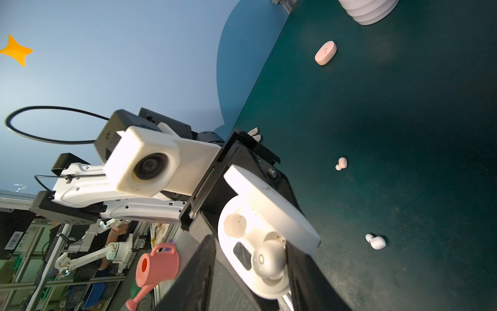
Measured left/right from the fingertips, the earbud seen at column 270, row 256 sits 1.1cm right.
